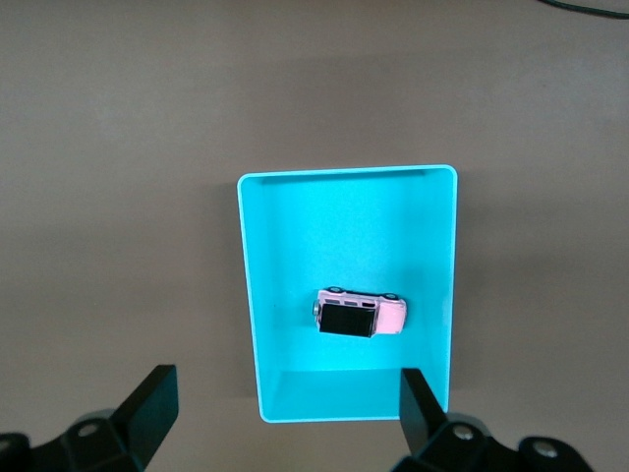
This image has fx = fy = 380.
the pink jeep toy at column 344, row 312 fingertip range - 34.6 centimeters.
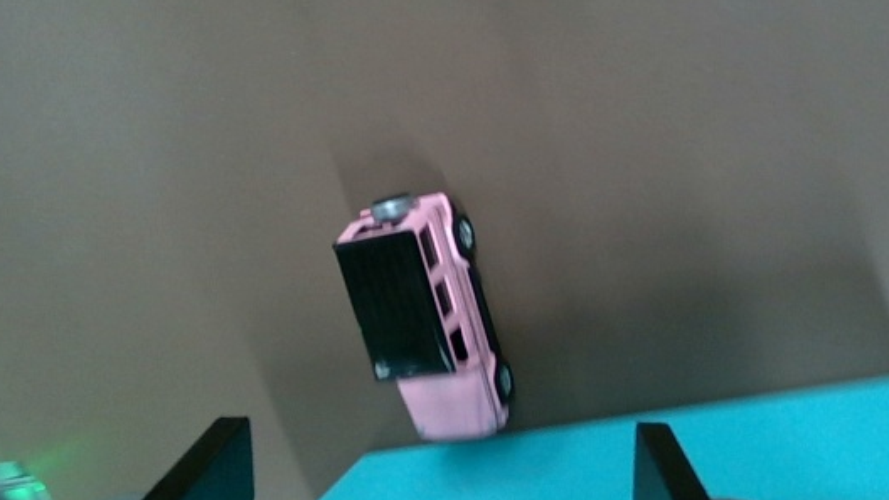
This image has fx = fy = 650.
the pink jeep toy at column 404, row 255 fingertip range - 13.3 centimeters.
